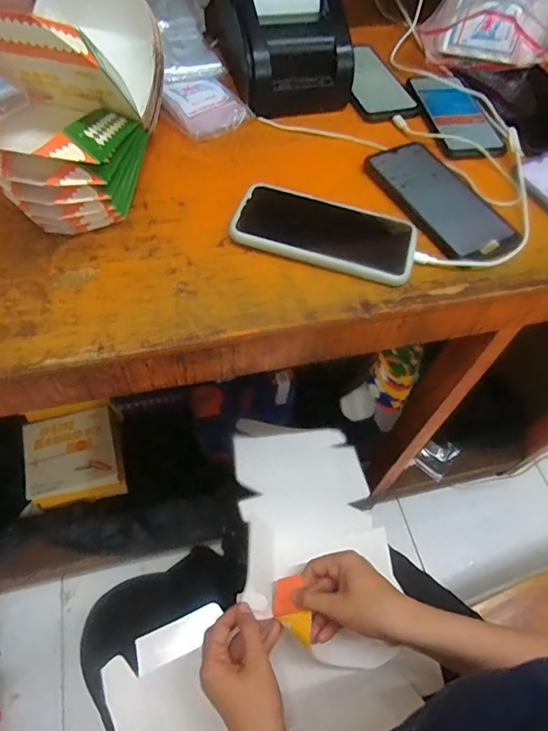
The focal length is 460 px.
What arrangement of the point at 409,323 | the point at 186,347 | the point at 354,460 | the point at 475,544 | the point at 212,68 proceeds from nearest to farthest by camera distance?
the point at 186,347
the point at 409,323
the point at 212,68
the point at 354,460
the point at 475,544

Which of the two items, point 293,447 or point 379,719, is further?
point 293,447

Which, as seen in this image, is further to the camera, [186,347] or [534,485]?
[534,485]

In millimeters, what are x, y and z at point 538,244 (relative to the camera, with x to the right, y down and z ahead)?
(264, -121, 461)

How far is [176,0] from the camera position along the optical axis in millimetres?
629

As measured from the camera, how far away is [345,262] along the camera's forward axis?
0.420m

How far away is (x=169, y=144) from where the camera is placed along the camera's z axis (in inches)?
20.06

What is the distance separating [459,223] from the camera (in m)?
0.461

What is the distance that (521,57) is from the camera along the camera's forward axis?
2.060 feet

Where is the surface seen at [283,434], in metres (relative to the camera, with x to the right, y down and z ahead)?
(0.014, 0.100, 0.672)

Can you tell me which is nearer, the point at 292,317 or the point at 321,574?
the point at 292,317

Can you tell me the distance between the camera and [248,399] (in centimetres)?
82.5

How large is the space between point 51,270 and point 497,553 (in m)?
1.193

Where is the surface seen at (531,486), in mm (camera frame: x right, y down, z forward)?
(670, 315, 1201)

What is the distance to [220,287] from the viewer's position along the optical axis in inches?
16.04

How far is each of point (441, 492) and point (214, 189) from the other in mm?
986

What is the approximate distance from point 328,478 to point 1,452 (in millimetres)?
809

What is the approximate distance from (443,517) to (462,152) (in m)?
0.906

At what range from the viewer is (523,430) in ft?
3.974

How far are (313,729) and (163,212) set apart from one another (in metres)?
0.520

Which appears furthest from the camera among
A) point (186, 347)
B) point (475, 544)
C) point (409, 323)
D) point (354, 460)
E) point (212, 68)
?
point (475, 544)

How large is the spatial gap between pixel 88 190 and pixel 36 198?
0.138 feet

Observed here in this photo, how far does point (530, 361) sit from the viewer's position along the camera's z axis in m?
1.108
